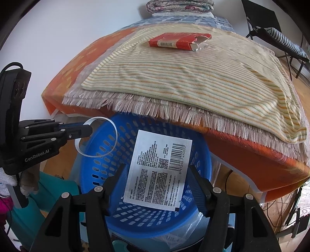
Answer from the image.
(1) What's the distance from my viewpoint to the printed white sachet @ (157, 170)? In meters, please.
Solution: Approximately 0.118 meters.
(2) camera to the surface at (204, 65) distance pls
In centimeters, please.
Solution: Approximately 19.1 centimeters.
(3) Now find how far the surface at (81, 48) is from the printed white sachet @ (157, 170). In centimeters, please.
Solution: Approximately 102.1 centimeters.
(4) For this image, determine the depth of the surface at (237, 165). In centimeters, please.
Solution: Approximately 24.4 centimeters.
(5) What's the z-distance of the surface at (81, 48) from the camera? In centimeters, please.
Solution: Approximately 60.1 centimeters.
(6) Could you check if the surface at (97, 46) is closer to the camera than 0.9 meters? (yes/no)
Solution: Yes.
